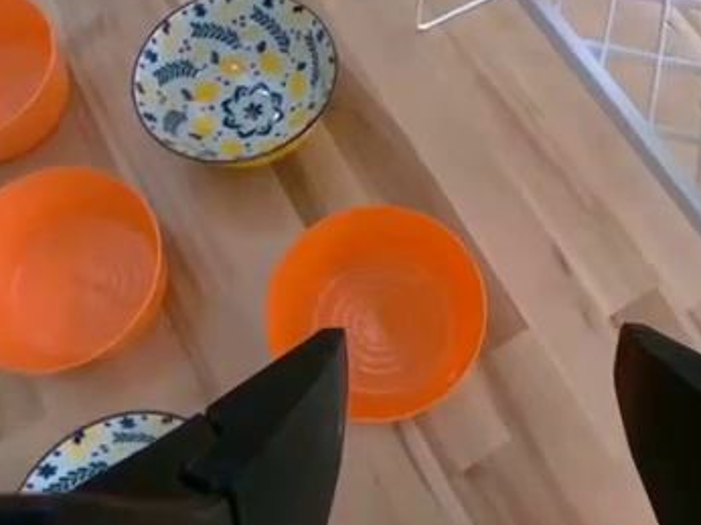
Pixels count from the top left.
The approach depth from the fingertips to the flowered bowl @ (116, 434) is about 7.3 inches.
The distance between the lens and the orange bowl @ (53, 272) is 16.0 inches.
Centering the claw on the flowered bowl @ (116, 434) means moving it 6.8 inches to the left and 6.1 inches down.
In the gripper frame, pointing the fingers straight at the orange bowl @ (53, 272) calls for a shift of 9.6 inches to the left and 4.1 inches down.
